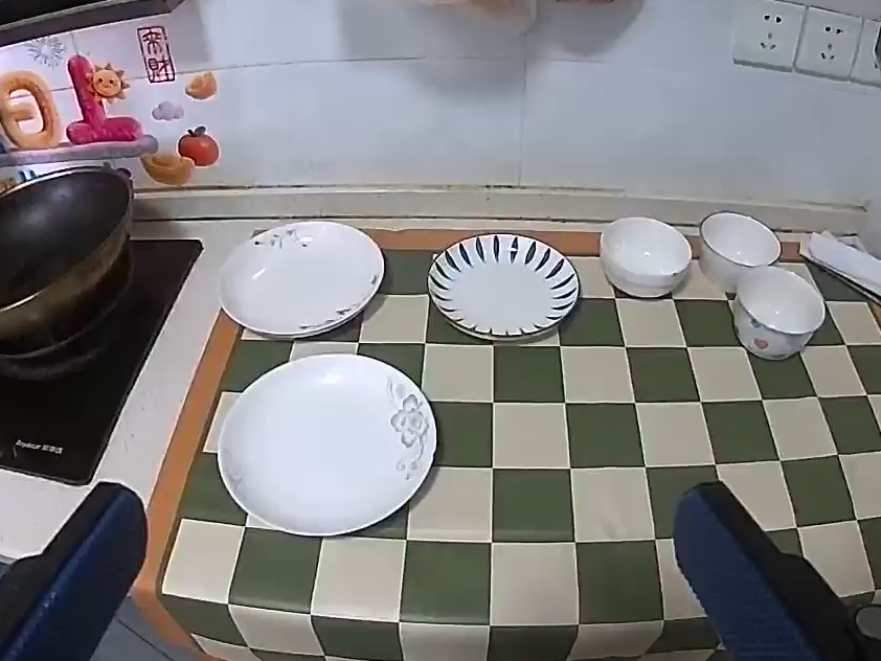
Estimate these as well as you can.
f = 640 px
How wide is the plate at pixel 330,438, so I know how far to open the claw? Round it. Answer: around 21 centimetres
Range to the plate at pixel 330,438? Round it. Answer: around 62 centimetres
So how far is the bowl at pixel 644,259 from the plate at pixel 330,438? Round it. Answer: around 42 centimetres
What's the range from the camera to the bowl at pixel 644,259? Round it. Answer: around 74 centimetres
